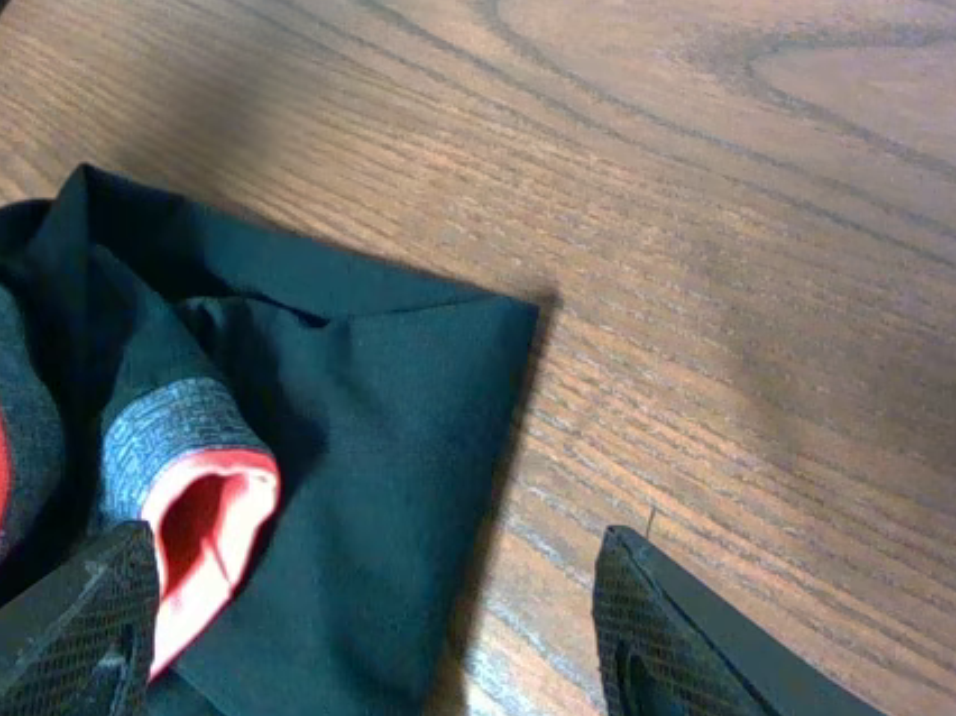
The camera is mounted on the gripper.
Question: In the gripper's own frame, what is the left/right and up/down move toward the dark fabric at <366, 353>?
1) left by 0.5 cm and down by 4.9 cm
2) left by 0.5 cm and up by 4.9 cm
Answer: 1

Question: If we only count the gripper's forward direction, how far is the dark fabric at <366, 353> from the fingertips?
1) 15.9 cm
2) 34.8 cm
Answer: 1

